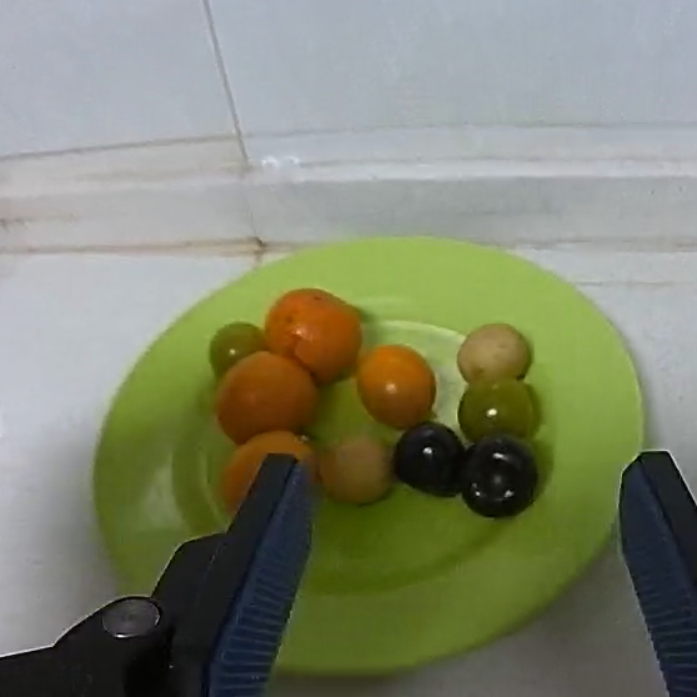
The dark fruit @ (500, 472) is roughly 2.7 centimetres across.
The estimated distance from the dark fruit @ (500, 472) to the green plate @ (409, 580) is 4.8 centimetres.
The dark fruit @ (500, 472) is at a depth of 25.5 centimetres.
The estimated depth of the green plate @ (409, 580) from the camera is 24.5 centimetres.
